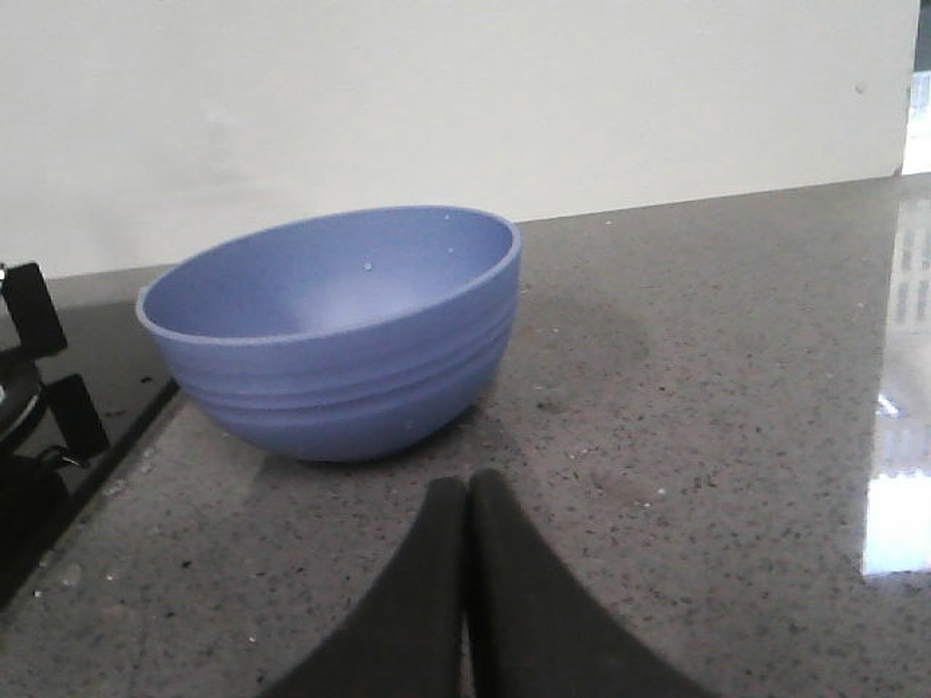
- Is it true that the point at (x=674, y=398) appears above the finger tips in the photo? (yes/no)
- yes
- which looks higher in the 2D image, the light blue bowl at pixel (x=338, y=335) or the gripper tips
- the light blue bowl at pixel (x=338, y=335)
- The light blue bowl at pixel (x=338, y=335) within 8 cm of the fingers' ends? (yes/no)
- no
